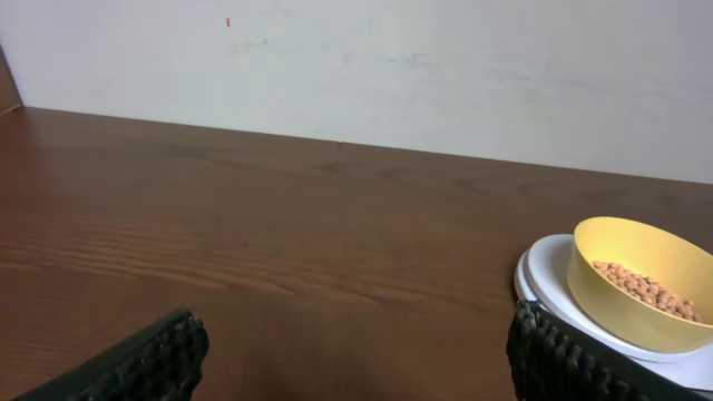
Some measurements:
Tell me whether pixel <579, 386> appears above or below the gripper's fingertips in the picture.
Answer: Below.
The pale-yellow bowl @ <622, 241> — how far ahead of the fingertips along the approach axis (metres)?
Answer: 0.208 metres.
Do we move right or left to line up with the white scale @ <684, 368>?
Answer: Right.
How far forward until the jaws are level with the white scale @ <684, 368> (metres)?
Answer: 0.115 metres.
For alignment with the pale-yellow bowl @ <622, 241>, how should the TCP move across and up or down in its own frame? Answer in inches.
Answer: Right by 9.5 inches, down by 4.1 inches.
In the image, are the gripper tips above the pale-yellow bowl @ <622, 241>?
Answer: No.
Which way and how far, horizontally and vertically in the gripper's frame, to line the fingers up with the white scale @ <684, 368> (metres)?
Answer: Right by 0.242 metres, down by 0.157 metres.
